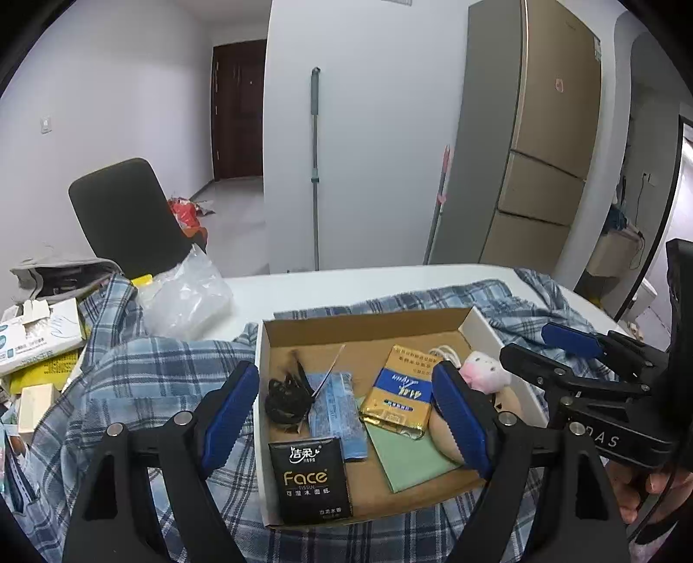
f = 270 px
Query: What's the depth of the cardboard box at x=364, y=323 in this frame? Report lengths in millimeters. Reply in plain English.
Result: About 268 mm from the camera.
Query: 2000 mm: is point x=255, y=169 farther than that from the camera? Write 1 for yes and 0 for no.
Result: 1
Query: checking depth order, point x=525, y=281 or point x=254, y=356 nearer the camera? Reply in plain English.
Result: It's point x=254, y=356.
Query: Can you tell how far point x=177, y=366 is from the camera? Report lengths in millimeters. Reply in plain English.
Result: It's 187 mm away.
Query: Could you figure out which of point x=306, y=137 and point x=494, y=452 is farther away? Reply in plain English.
Result: That would be point x=306, y=137.
